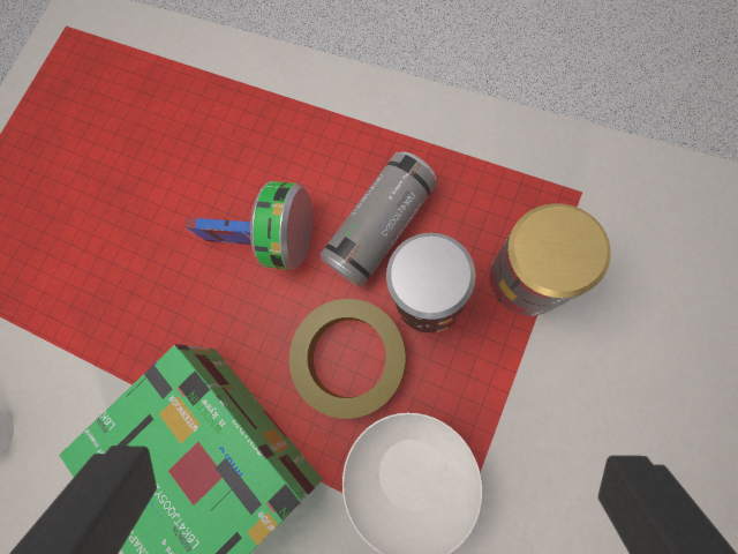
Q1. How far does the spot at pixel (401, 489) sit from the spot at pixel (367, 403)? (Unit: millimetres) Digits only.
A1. 85

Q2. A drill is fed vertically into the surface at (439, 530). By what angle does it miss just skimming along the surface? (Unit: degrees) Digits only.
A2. 37

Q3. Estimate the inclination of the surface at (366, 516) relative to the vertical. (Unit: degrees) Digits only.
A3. 31

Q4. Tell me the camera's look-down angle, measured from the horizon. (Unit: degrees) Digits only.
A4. 76

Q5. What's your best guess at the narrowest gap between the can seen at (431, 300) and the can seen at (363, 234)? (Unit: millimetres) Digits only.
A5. 25

